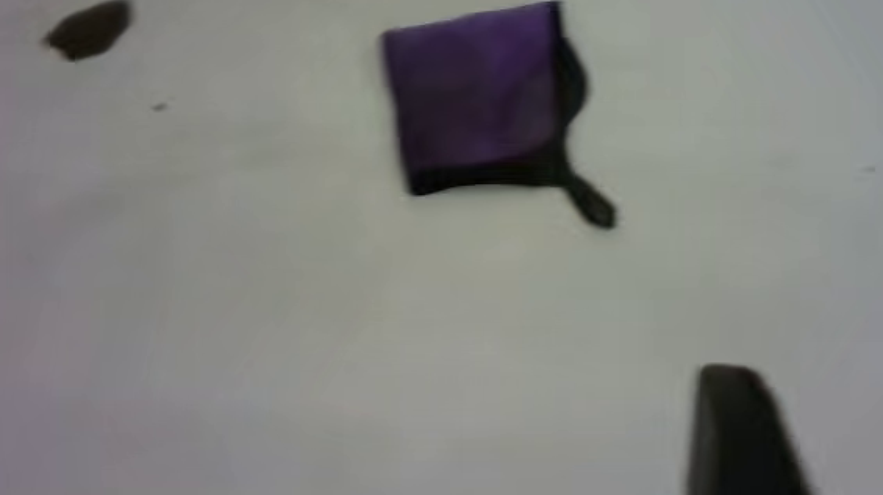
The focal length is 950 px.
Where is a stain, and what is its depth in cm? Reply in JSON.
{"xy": [89, 28], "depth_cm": 59.3}
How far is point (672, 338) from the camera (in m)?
0.517
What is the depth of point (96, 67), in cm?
57.8
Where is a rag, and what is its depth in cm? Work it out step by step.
Location: (477, 92)
Edge pixels: (399, 149), (577, 114)
Size in the image = sqrt((577 - 399)^2 + (149 - 114)^2) = 181 px
Real size ≈ 11.1 cm
Distance = focal length * real size / size in the image = 950 * 11.1 / 181 = 58.3 cm
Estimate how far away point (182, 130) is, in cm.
56.1
